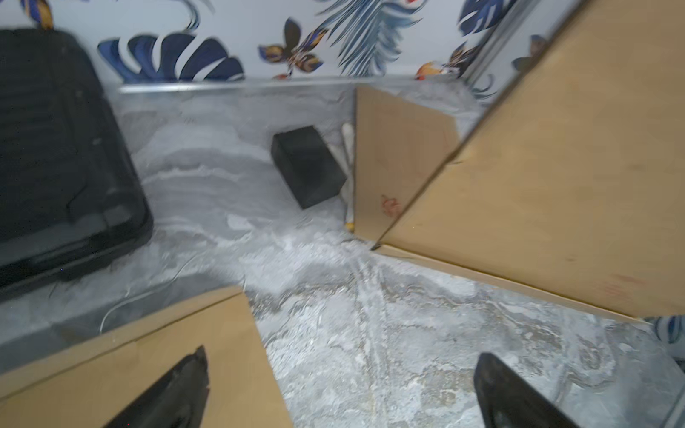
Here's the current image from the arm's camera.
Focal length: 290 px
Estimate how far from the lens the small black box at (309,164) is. 42 cm
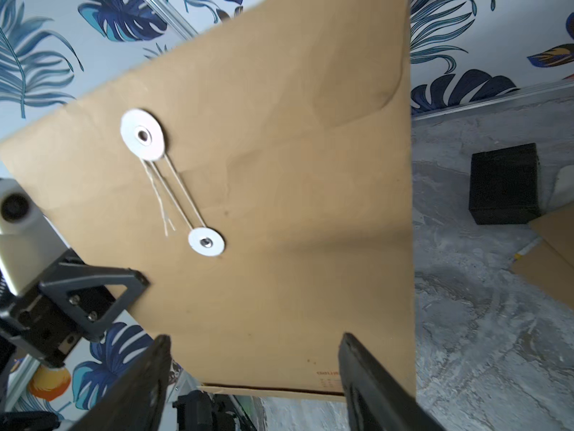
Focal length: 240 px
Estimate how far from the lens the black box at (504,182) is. 40 cm
